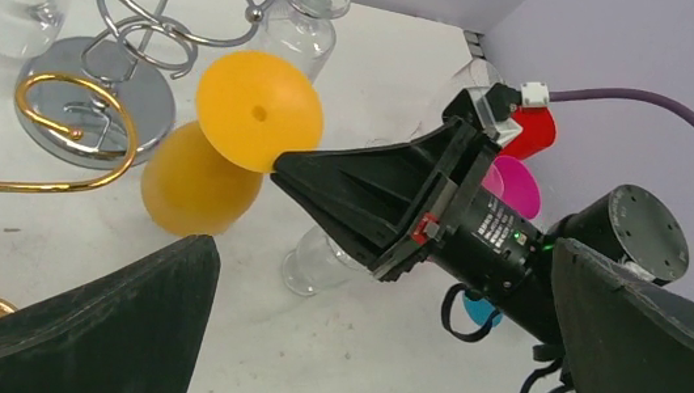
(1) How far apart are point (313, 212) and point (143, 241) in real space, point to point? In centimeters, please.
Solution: 30.9 cm
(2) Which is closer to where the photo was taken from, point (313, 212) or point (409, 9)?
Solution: point (313, 212)
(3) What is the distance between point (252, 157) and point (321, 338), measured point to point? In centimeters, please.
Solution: 36.0 cm
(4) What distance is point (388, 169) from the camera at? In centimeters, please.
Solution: 33.3 cm
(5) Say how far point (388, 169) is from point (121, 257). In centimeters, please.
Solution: 34.0 cm
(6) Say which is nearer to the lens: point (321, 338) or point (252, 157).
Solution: point (252, 157)
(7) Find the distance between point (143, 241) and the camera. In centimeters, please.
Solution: 58.0 cm
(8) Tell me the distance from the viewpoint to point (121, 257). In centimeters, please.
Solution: 56.4 cm
